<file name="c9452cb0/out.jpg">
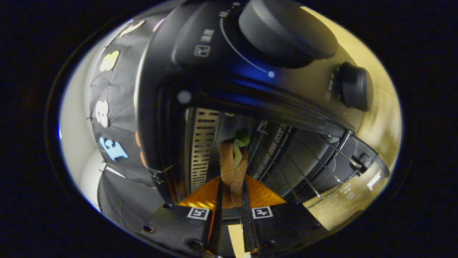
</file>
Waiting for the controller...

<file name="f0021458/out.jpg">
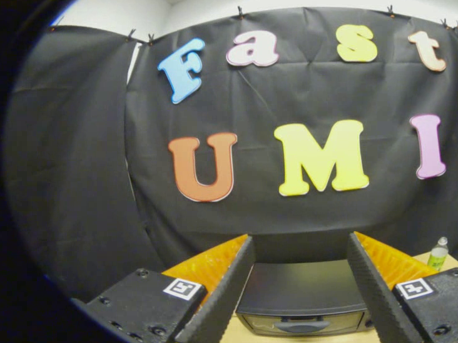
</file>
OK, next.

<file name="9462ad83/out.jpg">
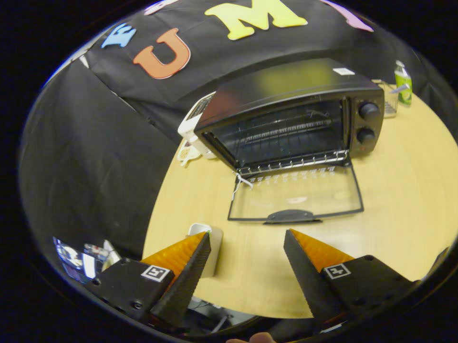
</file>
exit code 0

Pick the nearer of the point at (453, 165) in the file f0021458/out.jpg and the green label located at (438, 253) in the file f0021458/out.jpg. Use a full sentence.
Looking at the point at (453, 165) in the file f0021458/out.jpg and the green label located at (438, 253) in the file f0021458/out.jpg, what sits nearer the lens is the green label located at (438, 253) in the file f0021458/out.jpg.
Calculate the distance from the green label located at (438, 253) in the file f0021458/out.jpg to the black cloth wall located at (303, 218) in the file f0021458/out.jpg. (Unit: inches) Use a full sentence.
A string stretched from the green label located at (438, 253) in the file f0021458/out.jpg to the black cloth wall located at (303, 218) in the file f0021458/out.jpg would measure 19.6 inches.
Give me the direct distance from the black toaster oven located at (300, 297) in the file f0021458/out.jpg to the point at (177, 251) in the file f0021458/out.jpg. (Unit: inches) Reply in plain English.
Straight-line distance, the black toaster oven located at (300, 297) in the file f0021458/out.jpg to the point at (177, 251) in the file f0021458/out.jpg: 26.2 inches.
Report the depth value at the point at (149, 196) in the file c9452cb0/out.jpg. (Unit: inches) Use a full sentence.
The point at (149, 196) in the file c9452cb0/out.jpg is at a depth of 23.1 inches.
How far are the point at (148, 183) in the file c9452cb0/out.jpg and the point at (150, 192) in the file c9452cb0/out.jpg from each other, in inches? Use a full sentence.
Taking depth into account, the point at (148, 183) in the file c9452cb0/out.jpg and the point at (150, 192) in the file c9452cb0/out.jpg are 4.0 inches apart.
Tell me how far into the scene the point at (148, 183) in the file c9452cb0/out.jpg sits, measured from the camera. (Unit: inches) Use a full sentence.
Relative to the camera, the point at (148, 183) in the file c9452cb0/out.jpg sits at a depth of 24.0 inches.
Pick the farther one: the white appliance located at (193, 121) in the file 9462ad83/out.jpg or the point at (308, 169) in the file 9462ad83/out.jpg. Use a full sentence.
Between the point at (308, 169) in the file 9462ad83/out.jpg and the white appliance located at (193, 121) in the file 9462ad83/out.jpg, the one that lies farther from the camera is the white appliance located at (193, 121) in the file 9462ad83/out.jpg.
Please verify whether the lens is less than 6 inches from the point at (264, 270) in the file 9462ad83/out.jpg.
no
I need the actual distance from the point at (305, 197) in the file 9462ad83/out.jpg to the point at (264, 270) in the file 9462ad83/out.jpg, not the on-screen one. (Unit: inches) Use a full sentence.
The point at (305, 197) in the file 9462ad83/out.jpg and the point at (264, 270) in the file 9462ad83/out.jpg are 7.4 inches apart.
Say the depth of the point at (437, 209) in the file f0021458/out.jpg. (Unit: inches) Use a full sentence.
The range from the camera to the point at (437, 209) in the file f0021458/out.jpg is 18.7 inches.
